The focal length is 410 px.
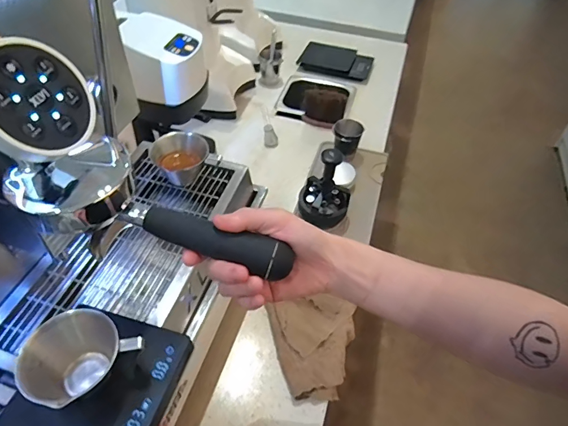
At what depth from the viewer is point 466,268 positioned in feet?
5.521

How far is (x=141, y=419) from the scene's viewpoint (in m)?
0.326

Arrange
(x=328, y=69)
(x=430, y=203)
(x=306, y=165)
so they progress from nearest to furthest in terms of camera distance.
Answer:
(x=306, y=165) < (x=328, y=69) < (x=430, y=203)

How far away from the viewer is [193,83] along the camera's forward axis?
68.0 centimetres

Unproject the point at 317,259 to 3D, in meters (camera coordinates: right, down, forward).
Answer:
(0.029, 0.040, 0.352)

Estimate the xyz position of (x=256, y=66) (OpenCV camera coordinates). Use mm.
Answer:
(-70, -364, 1011)

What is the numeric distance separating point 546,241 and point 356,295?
182.1 centimetres

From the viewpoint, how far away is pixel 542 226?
1.851 meters

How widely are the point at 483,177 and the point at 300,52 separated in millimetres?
1428

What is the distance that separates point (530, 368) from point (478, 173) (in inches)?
79.19

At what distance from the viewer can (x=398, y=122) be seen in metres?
2.270

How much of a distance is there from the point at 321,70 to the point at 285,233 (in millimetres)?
817

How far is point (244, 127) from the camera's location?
0.861m

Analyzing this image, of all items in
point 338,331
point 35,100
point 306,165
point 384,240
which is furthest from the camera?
point 384,240

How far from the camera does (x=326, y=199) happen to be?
0.699m

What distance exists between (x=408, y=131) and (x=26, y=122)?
224.3 cm

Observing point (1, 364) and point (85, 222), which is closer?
point (85, 222)

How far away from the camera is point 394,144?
2.185 metres

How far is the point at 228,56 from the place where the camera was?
0.956 m

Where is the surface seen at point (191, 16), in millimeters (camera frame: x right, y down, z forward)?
(-185, -394, 810)

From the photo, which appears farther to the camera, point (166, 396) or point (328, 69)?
point (328, 69)

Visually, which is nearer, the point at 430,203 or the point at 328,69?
the point at 328,69

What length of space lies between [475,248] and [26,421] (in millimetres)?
1945
